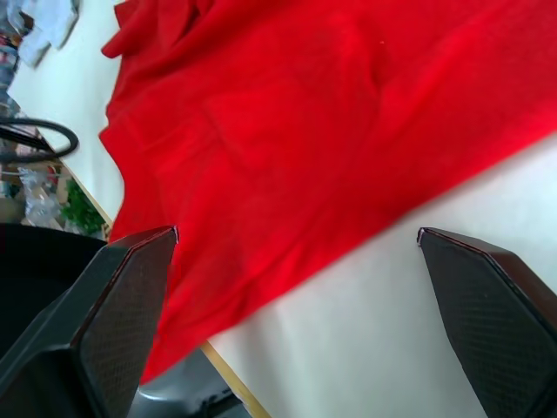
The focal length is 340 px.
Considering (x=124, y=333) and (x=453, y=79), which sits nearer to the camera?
(x=124, y=333)

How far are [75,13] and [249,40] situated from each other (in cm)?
40.1

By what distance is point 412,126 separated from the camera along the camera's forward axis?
0.10m

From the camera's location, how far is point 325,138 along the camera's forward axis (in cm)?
12.7

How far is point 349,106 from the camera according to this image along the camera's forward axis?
0.397 feet

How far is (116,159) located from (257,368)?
171 millimetres

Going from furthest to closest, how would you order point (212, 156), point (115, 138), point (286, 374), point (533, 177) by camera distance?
1. point (115, 138)
2. point (212, 156)
3. point (286, 374)
4. point (533, 177)

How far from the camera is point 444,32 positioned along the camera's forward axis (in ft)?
0.34

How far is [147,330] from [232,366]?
67 millimetres

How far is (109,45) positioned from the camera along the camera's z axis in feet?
0.88

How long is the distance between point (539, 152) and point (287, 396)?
108 mm

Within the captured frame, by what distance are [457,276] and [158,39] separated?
0.811 ft

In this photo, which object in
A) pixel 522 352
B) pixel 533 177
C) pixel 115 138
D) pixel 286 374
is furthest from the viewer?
pixel 115 138

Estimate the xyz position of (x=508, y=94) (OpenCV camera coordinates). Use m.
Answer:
(0.061, -0.030, 0.090)

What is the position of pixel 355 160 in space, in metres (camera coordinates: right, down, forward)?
(0.026, -0.015, 0.114)

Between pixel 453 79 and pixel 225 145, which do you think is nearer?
pixel 453 79

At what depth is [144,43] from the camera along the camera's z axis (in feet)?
0.85

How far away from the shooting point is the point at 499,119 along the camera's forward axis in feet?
0.30

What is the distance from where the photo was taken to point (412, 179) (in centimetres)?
10.3

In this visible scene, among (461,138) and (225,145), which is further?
(225,145)

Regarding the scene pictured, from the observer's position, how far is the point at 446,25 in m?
0.10

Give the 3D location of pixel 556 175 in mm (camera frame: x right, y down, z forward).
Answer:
(70, -8, 84)
